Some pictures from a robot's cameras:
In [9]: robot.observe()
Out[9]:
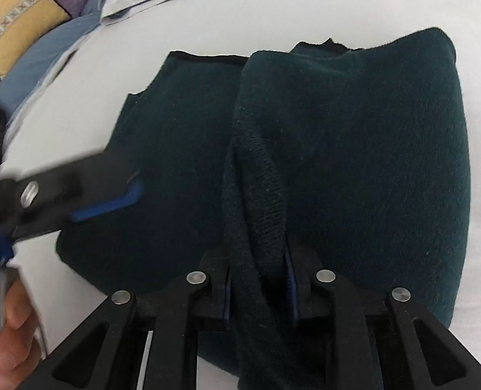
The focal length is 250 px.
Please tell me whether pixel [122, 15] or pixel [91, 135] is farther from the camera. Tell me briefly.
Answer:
Looks like pixel [122, 15].
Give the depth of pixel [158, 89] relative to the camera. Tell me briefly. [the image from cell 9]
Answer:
31 cm or so.
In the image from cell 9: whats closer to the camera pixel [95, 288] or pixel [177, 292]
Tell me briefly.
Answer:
Pixel [177, 292] is nearer.
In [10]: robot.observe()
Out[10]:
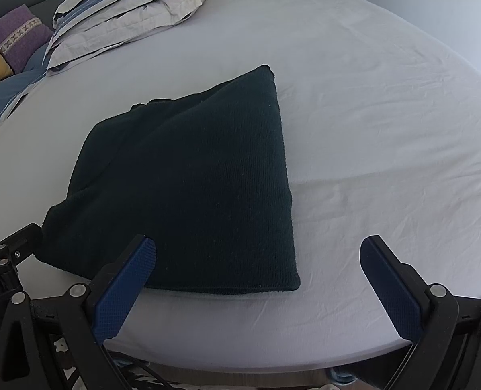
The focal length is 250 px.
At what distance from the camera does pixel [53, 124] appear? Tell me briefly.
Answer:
Pixel [53, 124] sits about 50 cm away.
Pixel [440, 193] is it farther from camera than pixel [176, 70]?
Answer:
Nope.
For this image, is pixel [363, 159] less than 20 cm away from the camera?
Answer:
Nope.
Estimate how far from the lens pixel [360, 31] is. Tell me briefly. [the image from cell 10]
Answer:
It's 57 cm away.
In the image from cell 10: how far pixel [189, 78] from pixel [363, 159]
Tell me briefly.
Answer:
I get 41 cm.
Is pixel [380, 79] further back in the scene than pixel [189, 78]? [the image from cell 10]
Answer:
Nope.
